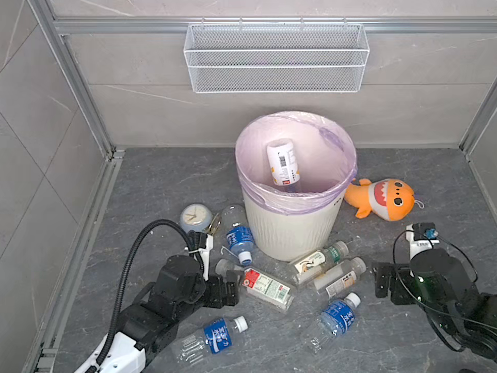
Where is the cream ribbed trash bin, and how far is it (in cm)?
(297, 237), 86.1 cm
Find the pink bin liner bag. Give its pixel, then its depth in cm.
(326, 155), 90.2 cm
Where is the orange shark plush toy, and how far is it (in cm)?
(390, 199), 99.3 cm
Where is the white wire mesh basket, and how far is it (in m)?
(215, 66), 1.013 m
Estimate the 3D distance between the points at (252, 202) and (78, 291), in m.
0.51
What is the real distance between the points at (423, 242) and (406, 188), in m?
0.40
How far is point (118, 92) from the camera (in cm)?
110.0
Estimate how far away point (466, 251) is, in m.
1.00
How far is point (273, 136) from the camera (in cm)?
93.0
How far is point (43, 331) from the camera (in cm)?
91.1
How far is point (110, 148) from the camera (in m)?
1.24
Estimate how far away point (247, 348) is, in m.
0.84
